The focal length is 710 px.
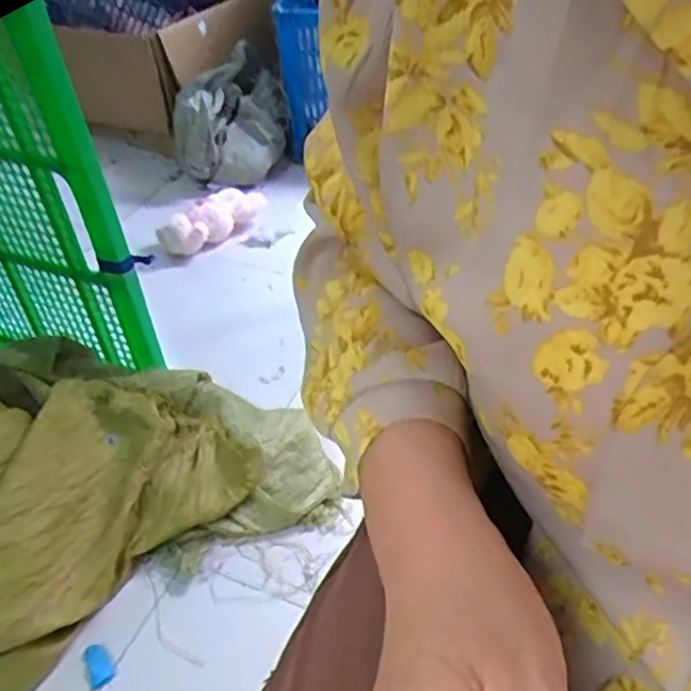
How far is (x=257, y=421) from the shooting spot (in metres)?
1.03

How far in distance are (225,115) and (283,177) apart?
0.19 m

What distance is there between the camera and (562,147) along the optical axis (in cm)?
21.3

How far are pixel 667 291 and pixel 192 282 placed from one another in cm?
124.2

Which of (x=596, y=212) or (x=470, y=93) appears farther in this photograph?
(x=470, y=93)

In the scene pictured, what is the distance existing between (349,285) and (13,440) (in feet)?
2.34

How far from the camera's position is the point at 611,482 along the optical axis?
0.22 m

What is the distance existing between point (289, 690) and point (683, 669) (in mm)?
184

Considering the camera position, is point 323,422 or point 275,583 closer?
point 323,422

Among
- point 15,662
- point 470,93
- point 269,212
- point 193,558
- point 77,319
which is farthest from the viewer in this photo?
point 269,212

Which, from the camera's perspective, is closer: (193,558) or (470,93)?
(470,93)

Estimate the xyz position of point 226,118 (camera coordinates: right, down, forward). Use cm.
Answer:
(-26.9, -51.2, 159.9)

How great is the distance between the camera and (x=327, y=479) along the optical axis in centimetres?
98.5

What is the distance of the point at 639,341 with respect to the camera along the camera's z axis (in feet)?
0.68

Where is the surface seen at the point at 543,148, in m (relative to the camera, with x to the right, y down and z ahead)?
(0.061, -0.060, 0.217)

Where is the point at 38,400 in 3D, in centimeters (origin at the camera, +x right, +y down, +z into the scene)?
(-44.5, 8.0, 102.7)

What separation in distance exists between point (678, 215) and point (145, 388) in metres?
0.92

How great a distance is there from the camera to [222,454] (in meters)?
0.97

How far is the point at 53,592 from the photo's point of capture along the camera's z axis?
2.812ft

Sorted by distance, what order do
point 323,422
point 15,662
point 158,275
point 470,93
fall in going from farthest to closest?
point 158,275
point 15,662
point 323,422
point 470,93

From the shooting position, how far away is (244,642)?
845 millimetres

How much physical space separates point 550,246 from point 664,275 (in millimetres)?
34

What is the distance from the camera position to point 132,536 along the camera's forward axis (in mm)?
936
